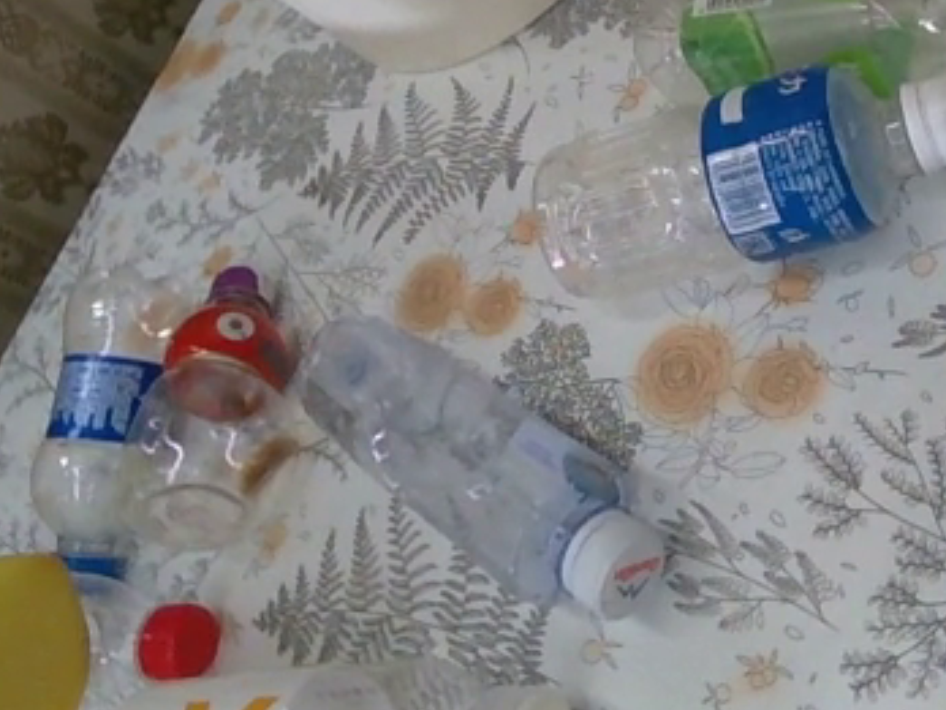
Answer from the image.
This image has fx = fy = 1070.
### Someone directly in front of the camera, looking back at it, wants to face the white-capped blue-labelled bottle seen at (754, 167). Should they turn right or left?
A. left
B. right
A

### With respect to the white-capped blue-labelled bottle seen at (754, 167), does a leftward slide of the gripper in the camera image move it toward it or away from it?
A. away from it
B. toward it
A

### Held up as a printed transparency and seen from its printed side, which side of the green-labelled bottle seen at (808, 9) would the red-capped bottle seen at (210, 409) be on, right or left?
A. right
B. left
B

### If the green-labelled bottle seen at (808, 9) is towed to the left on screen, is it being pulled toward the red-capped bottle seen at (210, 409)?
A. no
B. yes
B

